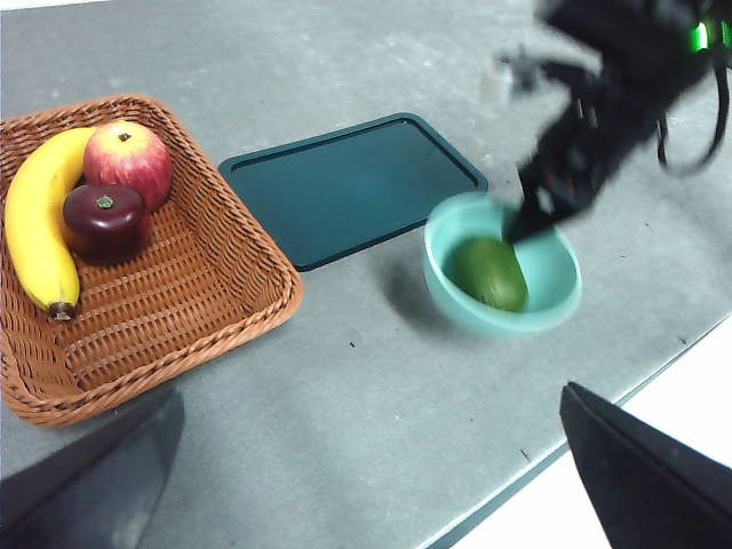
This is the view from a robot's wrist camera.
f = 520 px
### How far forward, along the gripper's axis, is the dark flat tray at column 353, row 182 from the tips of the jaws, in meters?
Approx. 0.448 m

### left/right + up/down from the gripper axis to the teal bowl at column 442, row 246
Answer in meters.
0.055 m to the right, then 0.057 m down

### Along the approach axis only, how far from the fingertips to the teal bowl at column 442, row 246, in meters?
Approx. 0.304 m

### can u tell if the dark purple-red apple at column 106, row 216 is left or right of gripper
Left

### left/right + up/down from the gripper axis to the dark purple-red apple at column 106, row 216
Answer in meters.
0.199 m to the left, then 0.024 m down

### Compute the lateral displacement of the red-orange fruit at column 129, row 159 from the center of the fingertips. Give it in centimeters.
19.8 cm to the left

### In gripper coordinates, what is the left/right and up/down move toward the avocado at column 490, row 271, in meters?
0.090 m to the right, then 0.070 m down

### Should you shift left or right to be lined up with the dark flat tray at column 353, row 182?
Left

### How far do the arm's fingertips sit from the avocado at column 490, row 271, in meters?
Approx. 0.302 m

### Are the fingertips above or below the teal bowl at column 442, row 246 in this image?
Below

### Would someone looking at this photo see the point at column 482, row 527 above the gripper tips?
No

